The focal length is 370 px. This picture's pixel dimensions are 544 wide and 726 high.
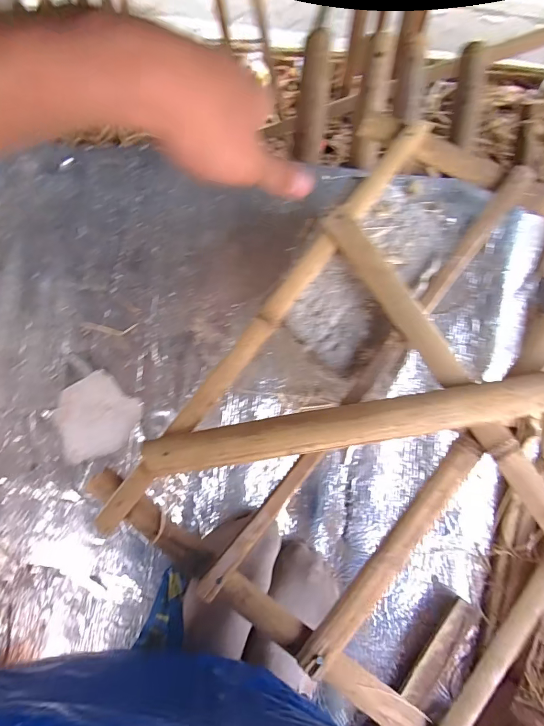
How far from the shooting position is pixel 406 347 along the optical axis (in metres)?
0.358

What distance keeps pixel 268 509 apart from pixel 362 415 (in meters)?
0.125

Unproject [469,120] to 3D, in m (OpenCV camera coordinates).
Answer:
(0.269, -0.330, 0.500)

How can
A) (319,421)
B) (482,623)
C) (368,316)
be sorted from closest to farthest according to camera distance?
1. (319,421)
2. (368,316)
3. (482,623)

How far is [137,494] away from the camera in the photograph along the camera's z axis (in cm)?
34.8

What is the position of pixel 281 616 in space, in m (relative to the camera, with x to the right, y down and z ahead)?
(0.009, 0.240, 0.348)

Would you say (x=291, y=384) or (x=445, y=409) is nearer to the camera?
(x=445, y=409)

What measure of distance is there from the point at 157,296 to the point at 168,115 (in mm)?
318

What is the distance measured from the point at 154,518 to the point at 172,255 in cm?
30.8

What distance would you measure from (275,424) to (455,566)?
11.55 inches

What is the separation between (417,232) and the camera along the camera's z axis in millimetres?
378

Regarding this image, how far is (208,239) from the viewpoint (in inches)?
18.30

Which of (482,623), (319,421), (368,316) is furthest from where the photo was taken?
(482,623)

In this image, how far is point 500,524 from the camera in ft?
1.418

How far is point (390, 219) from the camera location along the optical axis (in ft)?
1.259

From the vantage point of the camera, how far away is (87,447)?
1.470 feet

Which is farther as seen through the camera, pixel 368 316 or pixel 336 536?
pixel 336 536

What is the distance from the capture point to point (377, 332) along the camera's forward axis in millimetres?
367

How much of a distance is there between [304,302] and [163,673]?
1.137ft

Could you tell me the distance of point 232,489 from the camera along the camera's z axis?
0.448 m

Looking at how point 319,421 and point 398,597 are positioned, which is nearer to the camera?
point 319,421

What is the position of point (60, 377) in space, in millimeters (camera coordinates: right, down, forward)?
(-262, 18, 455)

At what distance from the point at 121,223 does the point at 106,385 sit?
0.684 ft
